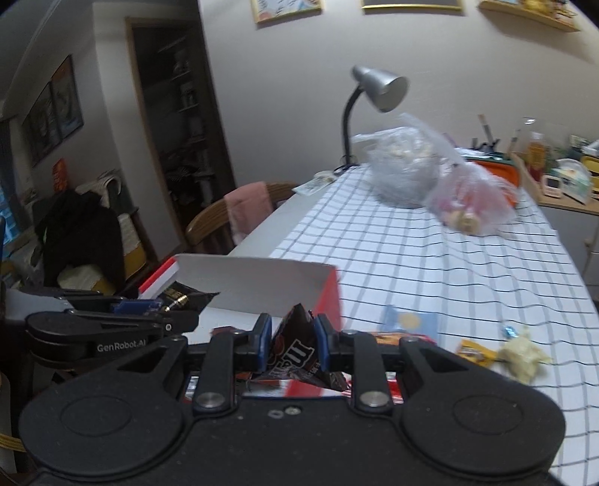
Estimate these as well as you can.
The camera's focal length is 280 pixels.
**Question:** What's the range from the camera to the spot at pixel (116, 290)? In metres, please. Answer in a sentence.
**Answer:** The distance between the lens and the spot at pixel (116, 290) is 1.604 metres.

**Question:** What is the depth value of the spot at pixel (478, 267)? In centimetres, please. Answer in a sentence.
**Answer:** From where the picture was taken, the spot at pixel (478, 267) is about 44.6 centimetres away.

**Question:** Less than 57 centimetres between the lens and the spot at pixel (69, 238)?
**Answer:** nope

